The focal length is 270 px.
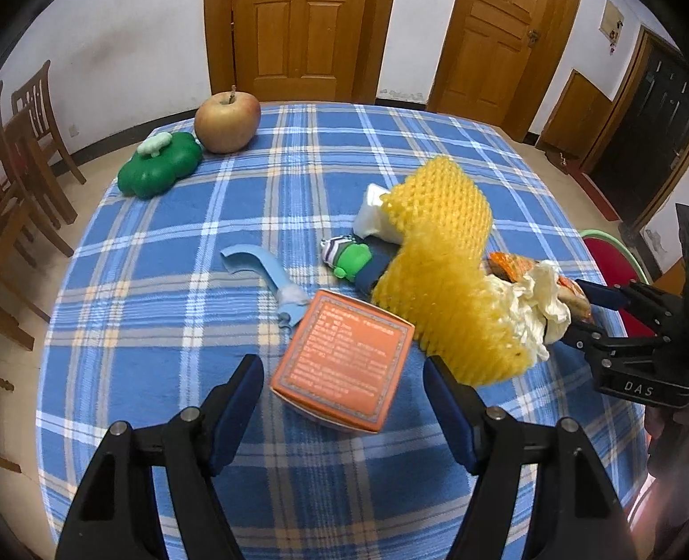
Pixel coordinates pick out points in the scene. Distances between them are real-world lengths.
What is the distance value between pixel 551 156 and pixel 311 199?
100.39 inches

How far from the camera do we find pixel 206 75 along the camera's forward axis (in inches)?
42.15

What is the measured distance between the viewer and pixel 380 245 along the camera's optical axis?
7.20 inches

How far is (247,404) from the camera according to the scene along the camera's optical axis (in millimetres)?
91

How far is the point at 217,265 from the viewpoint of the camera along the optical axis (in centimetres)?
16.8

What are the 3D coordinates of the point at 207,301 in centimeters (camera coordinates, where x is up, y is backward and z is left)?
(-1.3, -15.3, 8.4)

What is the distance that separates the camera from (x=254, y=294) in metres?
0.159

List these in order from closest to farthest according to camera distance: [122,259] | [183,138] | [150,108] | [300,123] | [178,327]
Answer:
1. [178,327]
2. [122,259]
3. [183,138]
4. [300,123]
5. [150,108]

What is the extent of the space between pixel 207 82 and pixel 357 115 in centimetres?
146.0

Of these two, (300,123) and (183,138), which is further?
(300,123)

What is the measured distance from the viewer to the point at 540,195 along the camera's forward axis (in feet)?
0.882

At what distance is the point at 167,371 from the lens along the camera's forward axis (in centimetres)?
12.5

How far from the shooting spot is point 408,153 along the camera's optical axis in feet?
0.875

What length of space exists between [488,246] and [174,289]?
0.238m

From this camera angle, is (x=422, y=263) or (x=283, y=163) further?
(x=283, y=163)

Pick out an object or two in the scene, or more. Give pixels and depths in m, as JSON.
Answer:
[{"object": "orange box", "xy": [342, 364], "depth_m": 0.098}, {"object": "torn blue strip", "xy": [269, 273], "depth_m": 0.151}, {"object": "apple", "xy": [227, 122], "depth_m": 0.207}, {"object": "blue plaid table", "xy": [170, 304], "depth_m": 0.148}, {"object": "green-capped wrapper", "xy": [353, 259], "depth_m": 0.160}, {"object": "green lidded container", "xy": [159, 164], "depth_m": 0.194}]

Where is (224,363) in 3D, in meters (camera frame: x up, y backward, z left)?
(-0.045, -0.134, 0.066)

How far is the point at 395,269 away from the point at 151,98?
1858 millimetres
